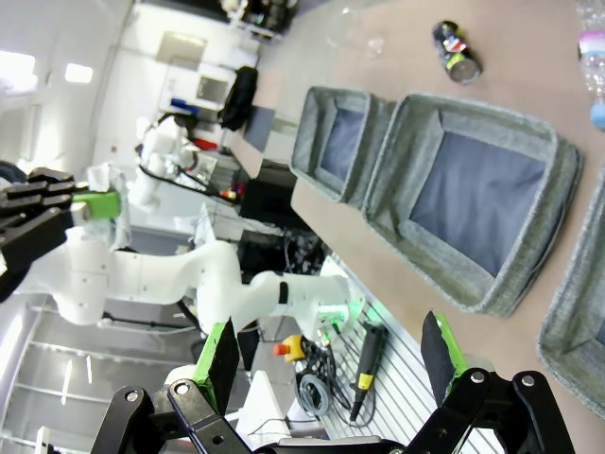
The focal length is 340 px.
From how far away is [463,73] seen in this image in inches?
17.66

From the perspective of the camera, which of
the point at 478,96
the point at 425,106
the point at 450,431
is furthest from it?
the point at 425,106

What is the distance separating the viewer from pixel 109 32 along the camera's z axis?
379.9cm

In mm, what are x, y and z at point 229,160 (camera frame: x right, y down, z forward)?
(-478, -487, 2209)

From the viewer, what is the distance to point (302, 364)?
1.063 metres

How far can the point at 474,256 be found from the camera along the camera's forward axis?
0.426 meters

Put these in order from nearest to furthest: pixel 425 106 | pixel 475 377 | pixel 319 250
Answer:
pixel 475 377 → pixel 425 106 → pixel 319 250

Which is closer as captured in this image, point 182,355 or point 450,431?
point 450,431

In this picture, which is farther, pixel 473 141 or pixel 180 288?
pixel 180 288

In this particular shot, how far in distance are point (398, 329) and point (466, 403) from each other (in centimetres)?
69.4

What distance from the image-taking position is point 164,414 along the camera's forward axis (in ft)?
0.323

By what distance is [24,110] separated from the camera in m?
2.149

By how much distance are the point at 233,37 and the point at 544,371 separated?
6.042 meters

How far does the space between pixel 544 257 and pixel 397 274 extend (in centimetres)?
27.3

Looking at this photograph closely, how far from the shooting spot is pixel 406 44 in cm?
61.6

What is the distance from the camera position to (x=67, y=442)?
2.042 meters

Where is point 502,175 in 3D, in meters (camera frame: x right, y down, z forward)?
(0.260, -0.077, 0.396)

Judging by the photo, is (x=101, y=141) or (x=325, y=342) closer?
(x=325, y=342)

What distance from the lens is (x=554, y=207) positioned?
28.7 cm

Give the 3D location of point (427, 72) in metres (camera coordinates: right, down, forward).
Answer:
(0.227, -0.294, 0.554)

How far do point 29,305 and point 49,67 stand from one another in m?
2.448

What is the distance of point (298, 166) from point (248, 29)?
15.394 ft

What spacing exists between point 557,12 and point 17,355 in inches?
153.43
